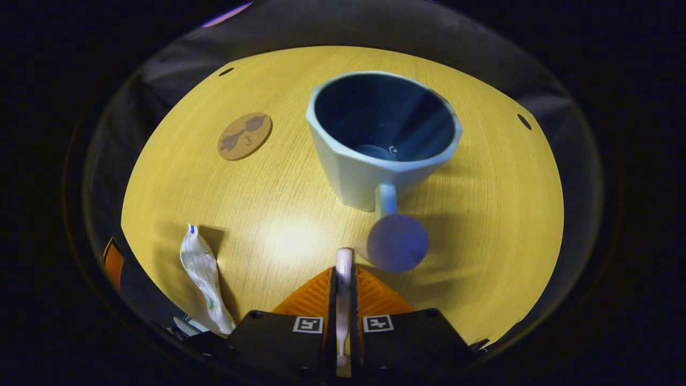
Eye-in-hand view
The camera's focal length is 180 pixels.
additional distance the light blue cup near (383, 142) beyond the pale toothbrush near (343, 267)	22 mm
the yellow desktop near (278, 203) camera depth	160 mm
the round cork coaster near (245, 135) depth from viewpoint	182 mm
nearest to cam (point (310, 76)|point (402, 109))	point (402, 109)
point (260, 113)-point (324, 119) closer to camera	point (324, 119)
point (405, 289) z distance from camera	132 mm
